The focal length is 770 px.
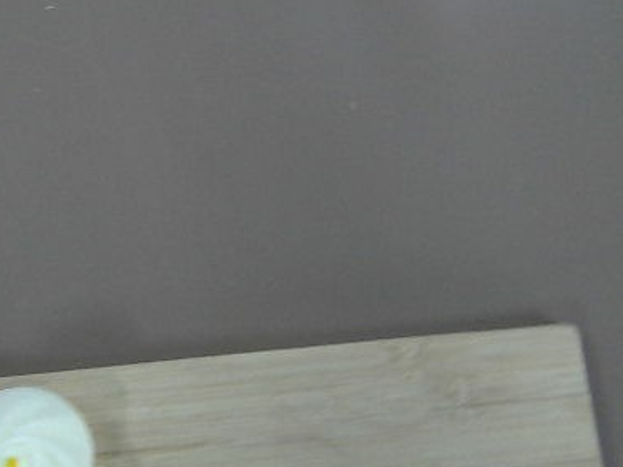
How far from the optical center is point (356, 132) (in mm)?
403

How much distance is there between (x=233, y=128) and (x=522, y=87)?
155 mm

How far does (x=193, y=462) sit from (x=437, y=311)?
14.1cm

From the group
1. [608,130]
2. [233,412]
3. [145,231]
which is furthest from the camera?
[608,130]

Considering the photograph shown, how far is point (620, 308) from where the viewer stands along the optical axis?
0.405 m

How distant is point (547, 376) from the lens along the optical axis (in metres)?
0.382

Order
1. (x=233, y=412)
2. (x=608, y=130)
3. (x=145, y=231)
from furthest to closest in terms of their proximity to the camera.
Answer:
1. (x=608, y=130)
2. (x=145, y=231)
3. (x=233, y=412)

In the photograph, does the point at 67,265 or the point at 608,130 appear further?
the point at 608,130

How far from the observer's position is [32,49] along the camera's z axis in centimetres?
39.1

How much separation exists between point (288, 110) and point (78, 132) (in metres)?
0.108

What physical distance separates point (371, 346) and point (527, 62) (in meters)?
0.175

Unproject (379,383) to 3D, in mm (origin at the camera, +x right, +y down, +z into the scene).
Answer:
(32, 72, 374)

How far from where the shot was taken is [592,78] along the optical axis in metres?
0.420

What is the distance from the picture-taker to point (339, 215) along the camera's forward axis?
39.7cm

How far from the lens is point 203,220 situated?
38.9 centimetres

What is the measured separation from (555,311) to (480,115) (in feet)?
0.355

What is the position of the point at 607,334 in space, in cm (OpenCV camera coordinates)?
(15.0, 5.1, 40.2)

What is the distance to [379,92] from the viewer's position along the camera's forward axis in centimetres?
40.7

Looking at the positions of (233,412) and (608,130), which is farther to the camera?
(608,130)

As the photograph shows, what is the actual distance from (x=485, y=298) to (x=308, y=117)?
0.426ft

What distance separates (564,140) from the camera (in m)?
0.414

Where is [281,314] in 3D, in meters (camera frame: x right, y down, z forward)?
(-0.015, 0.041, 0.387)
